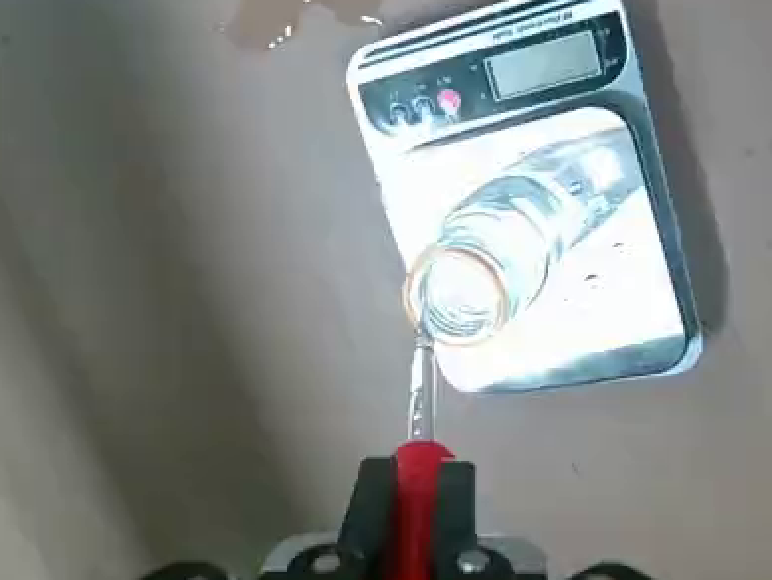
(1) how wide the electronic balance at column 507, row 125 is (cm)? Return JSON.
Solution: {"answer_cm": 14.1}
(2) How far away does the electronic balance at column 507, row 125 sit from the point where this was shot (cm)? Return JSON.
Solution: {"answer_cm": 37.6}
